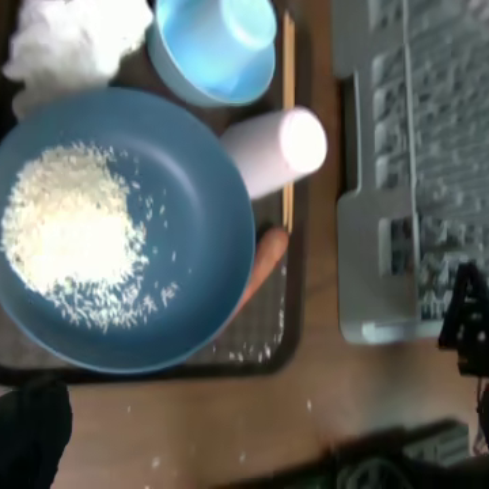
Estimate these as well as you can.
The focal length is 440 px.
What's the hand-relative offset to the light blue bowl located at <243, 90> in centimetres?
2.9 centimeters left / 2.3 centimeters up / 34.6 centimeters forward
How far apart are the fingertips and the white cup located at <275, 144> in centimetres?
Approx. 29.5 centimeters
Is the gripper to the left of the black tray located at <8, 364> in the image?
Nope
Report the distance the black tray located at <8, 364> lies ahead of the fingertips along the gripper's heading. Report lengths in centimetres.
Approx. 15.8 centimeters
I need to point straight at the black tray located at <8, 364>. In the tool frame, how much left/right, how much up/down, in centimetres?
17.9 centimeters left / 12.9 centimeters down
